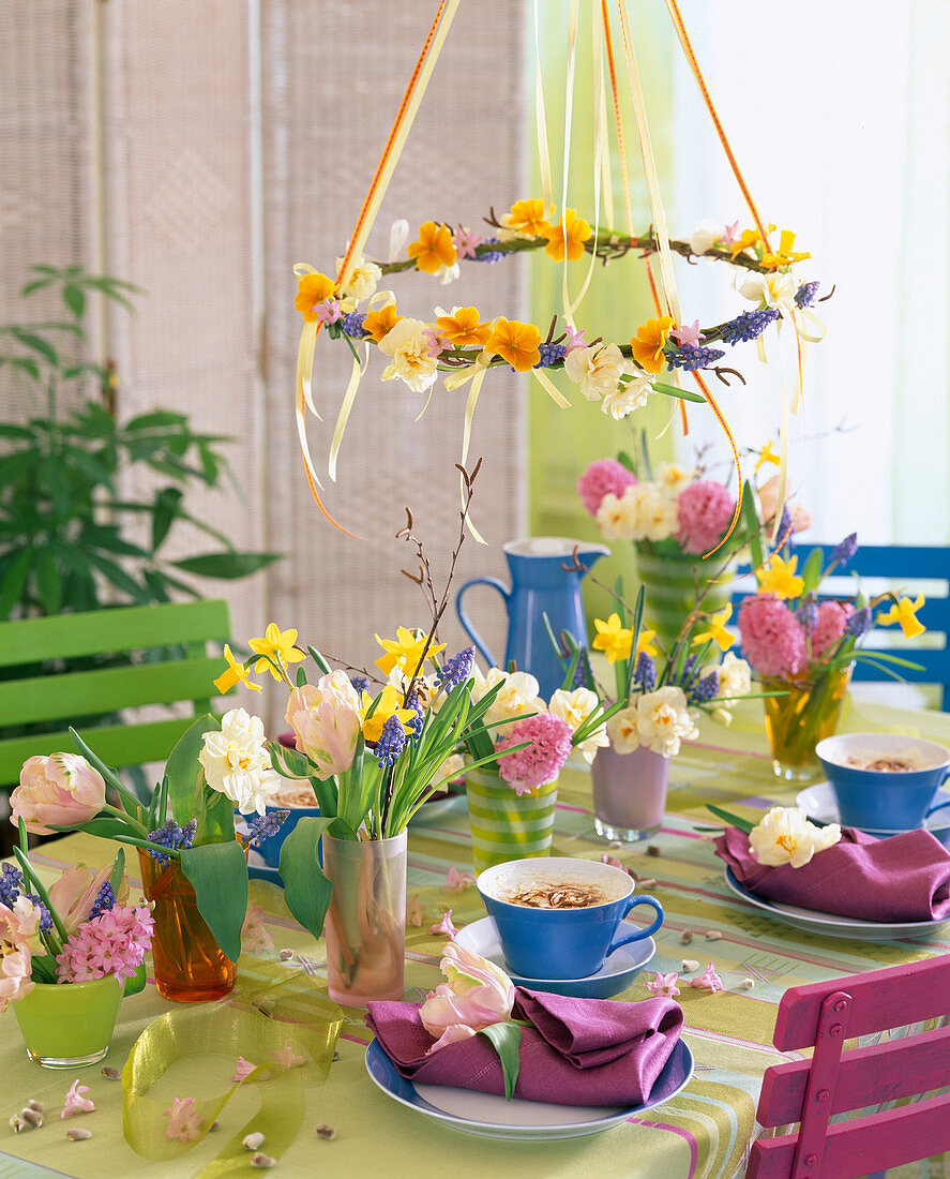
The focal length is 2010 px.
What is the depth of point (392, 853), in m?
1.40
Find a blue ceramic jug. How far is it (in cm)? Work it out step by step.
Pixel: (538, 601)
Endpoints: (518, 670), (556, 537)
Apparent span = √((556 - 518)² + (670 - 537)²) = 138 px
Actual span ≈ 12.6 cm
Depth = focal length · actual span / apparent span = 2010 · 12.6 / 138 = 183.5 cm
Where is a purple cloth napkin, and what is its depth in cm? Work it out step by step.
Pixel: (546, 1050)
Endpoints: (381, 1046), (670, 1048)
Apparent span = √((670 - 381)² + (1048 - 1046)²) = 289 px
Actual span ≈ 18.5 cm
Depth = focal length · actual span / apparent span = 2010 · 18.5 / 289 = 128.7 cm
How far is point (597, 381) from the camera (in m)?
1.40
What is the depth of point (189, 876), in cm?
135.8
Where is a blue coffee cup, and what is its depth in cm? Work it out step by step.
Pixel: (562, 927)
Endpoints: (487, 910), (661, 922)
Apparent span = √((661 - 487)² + (922 - 910)²) = 174 px
Actual span ≈ 12.3 cm
Depth = focal length · actual span / apparent span = 2010 · 12.3 / 174 = 142.1 cm
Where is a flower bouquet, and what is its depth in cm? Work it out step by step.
Pixel: (812, 648)
Endpoints: (786, 778), (845, 538)
Apparent span = √((845 - 786)² + (778 - 538)²) = 247 px
Actual span ≈ 23.3 cm
Depth = focal length · actual span / apparent span = 2010 · 23.3 / 247 = 189.6 cm
